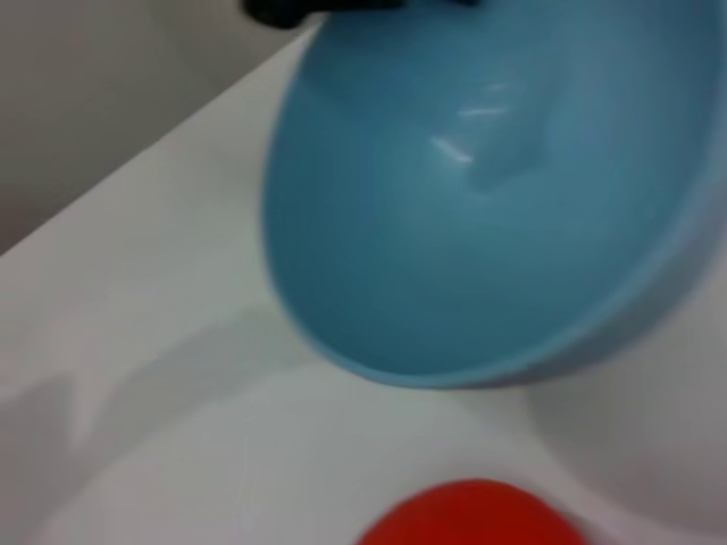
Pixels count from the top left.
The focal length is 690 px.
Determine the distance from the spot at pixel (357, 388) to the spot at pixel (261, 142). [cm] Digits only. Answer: 28.3
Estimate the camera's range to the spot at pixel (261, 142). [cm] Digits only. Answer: 56.8
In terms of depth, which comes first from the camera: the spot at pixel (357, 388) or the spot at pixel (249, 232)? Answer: spot at pixel (357, 388)
